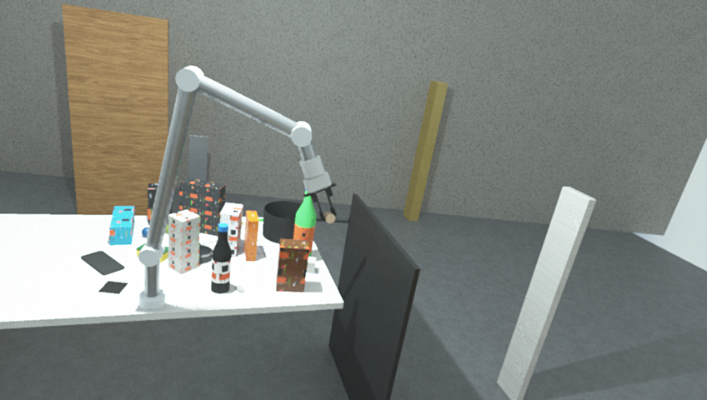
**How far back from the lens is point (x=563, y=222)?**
approximately 197 centimeters

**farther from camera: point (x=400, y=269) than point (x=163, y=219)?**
yes

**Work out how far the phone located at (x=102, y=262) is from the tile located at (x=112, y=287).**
approximately 16 centimeters

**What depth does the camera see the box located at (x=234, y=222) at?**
approximately 159 centimeters

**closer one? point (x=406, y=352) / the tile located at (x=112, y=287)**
the tile located at (x=112, y=287)

